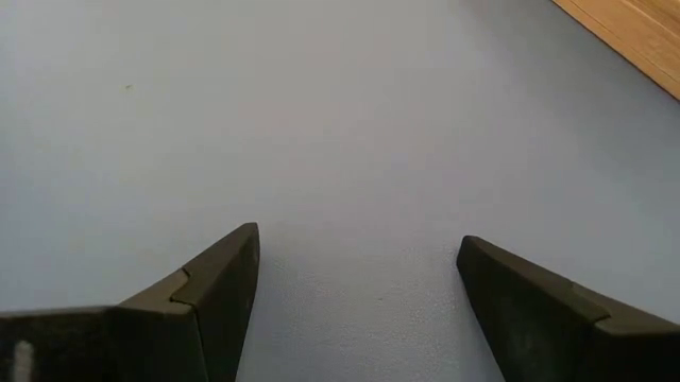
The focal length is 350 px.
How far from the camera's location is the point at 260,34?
6.20 inches

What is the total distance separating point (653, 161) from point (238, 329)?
144mm

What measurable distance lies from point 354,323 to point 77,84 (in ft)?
0.516

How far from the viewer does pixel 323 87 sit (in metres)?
0.140

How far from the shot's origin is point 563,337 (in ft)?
0.230

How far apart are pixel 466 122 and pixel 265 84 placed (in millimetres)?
82

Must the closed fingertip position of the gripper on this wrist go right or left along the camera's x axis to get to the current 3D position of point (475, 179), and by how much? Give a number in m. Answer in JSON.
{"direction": "right", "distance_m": 0.035}

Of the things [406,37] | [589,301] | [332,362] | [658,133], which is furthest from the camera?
[406,37]

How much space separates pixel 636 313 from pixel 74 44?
23.2cm

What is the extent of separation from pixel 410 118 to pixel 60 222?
133mm

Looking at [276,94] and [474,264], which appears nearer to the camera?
[474,264]

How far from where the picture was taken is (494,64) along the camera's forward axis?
5.61 inches

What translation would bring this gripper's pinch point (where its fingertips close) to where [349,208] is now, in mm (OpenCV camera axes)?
(-9, -13, 8)

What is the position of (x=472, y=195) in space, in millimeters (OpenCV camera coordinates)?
(43, 1, 116)

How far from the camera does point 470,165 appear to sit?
0.121 meters

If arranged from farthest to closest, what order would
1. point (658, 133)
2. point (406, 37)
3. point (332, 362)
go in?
point (406, 37), point (658, 133), point (332, 362)

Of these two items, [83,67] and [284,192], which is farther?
[83,67]

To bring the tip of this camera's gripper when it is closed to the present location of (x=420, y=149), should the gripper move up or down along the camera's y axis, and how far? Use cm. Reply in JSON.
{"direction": "up", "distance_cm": 3.4}

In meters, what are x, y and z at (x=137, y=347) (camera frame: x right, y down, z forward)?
(-0.026, 0.020, 0.043)

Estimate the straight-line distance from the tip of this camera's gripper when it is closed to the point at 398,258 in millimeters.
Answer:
8

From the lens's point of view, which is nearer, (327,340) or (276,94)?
(327,340)

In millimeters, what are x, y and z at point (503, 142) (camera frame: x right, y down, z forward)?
(58, -18, 124)

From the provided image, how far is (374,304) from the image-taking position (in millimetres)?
108

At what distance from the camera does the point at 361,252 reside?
11.2cm

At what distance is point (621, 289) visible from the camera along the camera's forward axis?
0.104 m

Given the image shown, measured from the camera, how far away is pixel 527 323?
80mm

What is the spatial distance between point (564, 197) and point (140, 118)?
0.160 meters
